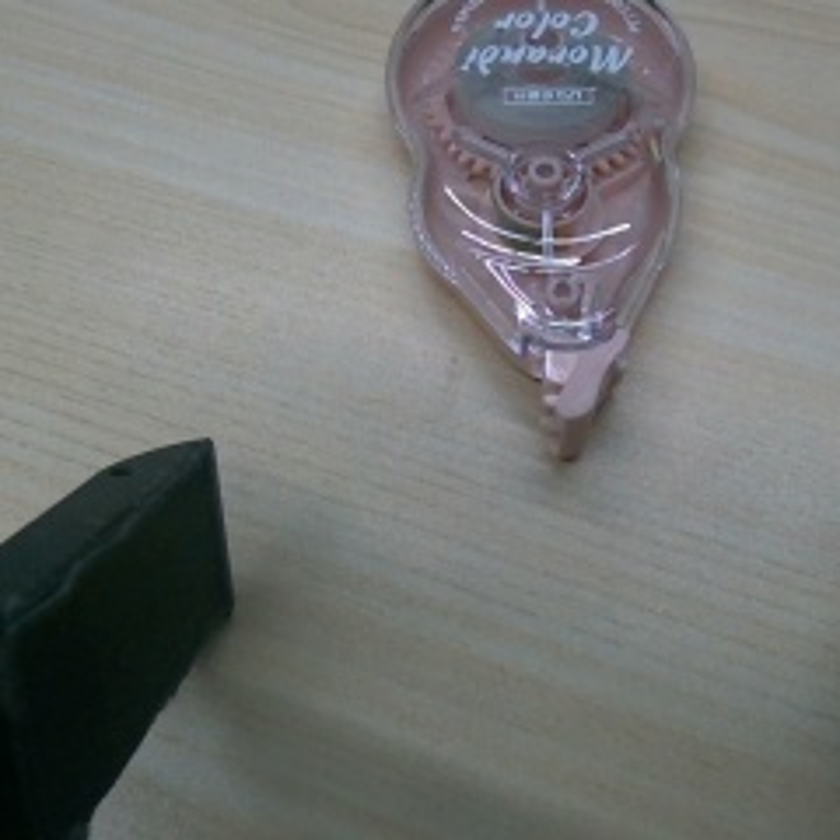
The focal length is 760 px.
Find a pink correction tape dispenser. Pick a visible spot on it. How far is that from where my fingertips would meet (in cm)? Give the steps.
Where the fingertips would meet: pixel (576, 463), depth ~ 11.2 cm
Pink correction tape dispenser: pixel (540, 89), depth ~ 12.3 cm
Forward = object depth - fingertip depth = 12.3 - 11.2 = 1.1 cm
Right of the fingertips ~ -0.5 cm
Down from the fingertips ~ -6.0 cm
Distance = sqrt(forward**2 + right**2 + down**2) = sqrt(1.1**2 + (-0.5)**2 + (-6.0)**2) = 6.1 cm
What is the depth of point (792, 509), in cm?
10.6
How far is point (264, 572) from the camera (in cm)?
10.2
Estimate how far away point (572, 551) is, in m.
0.10
